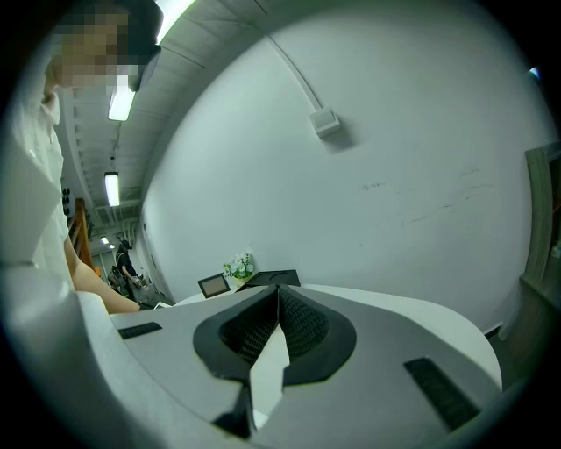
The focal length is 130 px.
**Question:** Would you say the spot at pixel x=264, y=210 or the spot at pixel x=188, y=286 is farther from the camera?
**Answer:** spot at pixel x=188, y=286

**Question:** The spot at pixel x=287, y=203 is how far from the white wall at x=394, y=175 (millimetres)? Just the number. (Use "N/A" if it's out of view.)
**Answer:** 384

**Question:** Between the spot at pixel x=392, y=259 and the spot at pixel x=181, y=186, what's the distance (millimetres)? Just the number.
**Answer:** 1377

